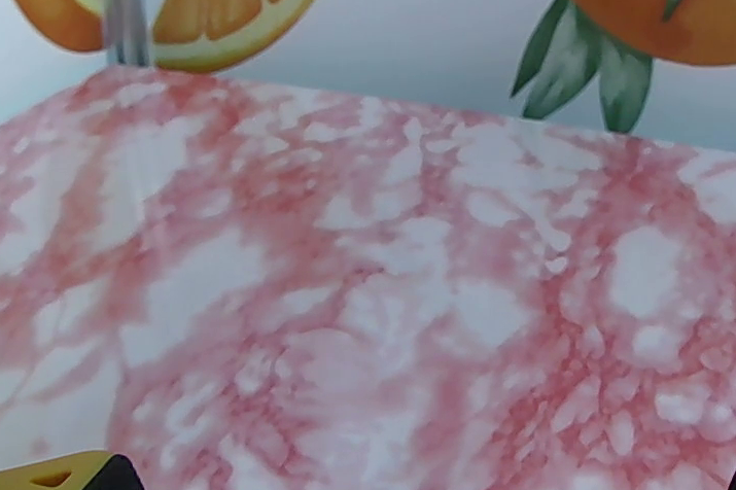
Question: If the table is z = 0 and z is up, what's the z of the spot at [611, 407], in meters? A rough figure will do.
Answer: 0.00 metres

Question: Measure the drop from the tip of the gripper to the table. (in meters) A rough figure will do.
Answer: 0.11 metres

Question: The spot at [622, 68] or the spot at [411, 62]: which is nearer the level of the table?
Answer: the spot at [411, 62]

